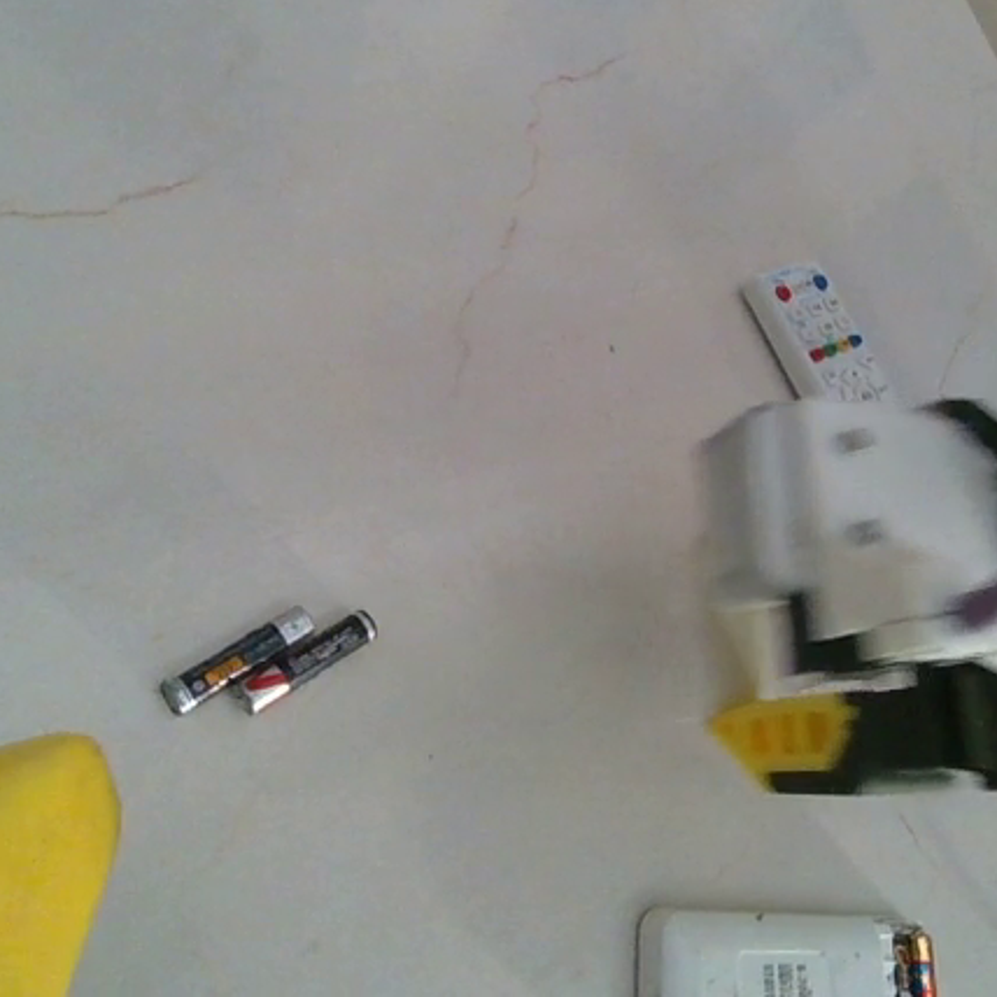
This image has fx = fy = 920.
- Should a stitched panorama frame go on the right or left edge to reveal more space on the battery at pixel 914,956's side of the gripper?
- right
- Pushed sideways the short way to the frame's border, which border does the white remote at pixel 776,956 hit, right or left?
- right
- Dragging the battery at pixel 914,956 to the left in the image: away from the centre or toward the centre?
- toward the centre
